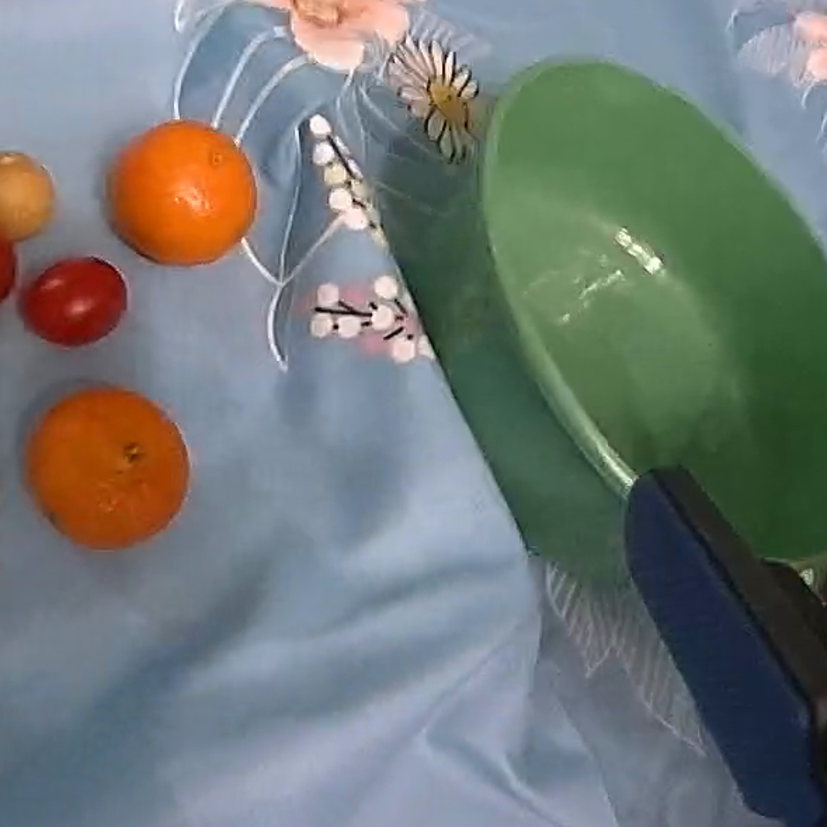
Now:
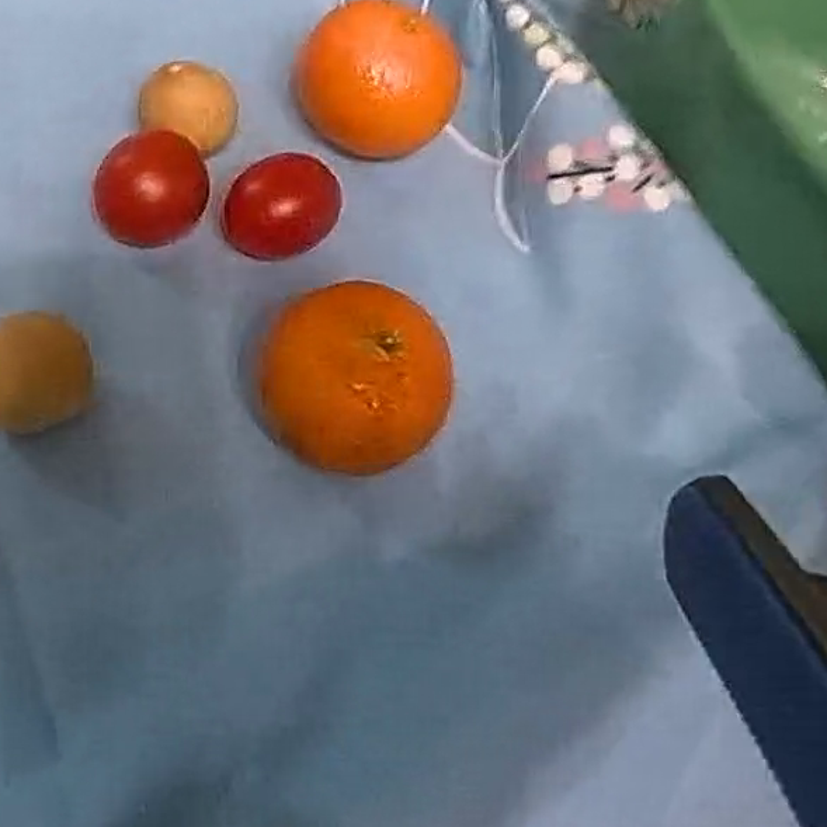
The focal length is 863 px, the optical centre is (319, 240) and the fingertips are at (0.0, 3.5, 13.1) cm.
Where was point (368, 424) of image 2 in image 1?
[106, 516]
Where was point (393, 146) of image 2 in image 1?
[187, 257]
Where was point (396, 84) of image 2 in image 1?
[194, 209]
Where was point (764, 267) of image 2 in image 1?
[484, 429]
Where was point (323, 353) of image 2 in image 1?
[79, 452]
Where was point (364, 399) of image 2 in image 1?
[105, 496]
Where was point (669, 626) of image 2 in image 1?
[337, 713]
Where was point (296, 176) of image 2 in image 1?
[93, 279]
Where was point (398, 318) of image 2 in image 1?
[146, 431]
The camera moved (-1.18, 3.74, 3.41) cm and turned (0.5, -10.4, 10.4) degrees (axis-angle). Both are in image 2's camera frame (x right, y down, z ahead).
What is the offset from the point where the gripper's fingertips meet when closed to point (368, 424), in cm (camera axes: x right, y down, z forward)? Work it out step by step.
In image 1: (106, 516)
Lens distortion: too large to triangulate
Estimated depth ≈ 16.8 cm
Right of the camera = (x - centre x) * depth / focal length = (368 - 319) * 16.8 / 863 = 1.0 cm
Down from the camera = (y - centre y) * depth / focal length = (424 - 240) * 16.8 / 863 = 3.6 cm
Offset = (right, down, depth) - fingertips = (1.0, 3.6, 16.8) - (0.0, 3.5, 13.1) = (1.0, 0.1, 3.7) cm
Is that point where the fingertips would close? no
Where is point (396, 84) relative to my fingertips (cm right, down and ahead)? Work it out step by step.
In image 1: (194, 209)
Lens distortion: small
Without the rotation = (194, 209) rotated by (-0.5, 10.4, -10.4) degrees = (348, 226)
Disparity in y = 226 - 84 = 142 px
Pixels from centre = 226 - 240 = -14 px
Depth = (focal length * move down - pixels from centre * move ahead) / disparity = (863 * 3.74 - (-14) * 3.41) / 142 = (3227.62 - (-47.74)) / 142 = 3275.36 / 142 = 23.1 cm
Right of the camera = (x - centre x) * depth / focal length = (396 - 319) * 23.1 / 863 = 2.1 cm
Down from the camera = (y - centre y) * depth / focal length = (84 - 240) * 23.1 / 863 = -4.2 cm
Offset = (right, down, depth) - fingertips = (2.1, -4.2, 23.1) - (0.0, 3.5, 13.1) = (2.1, -7.7, 10.0) cm
Is that point where the fingertips would close? no
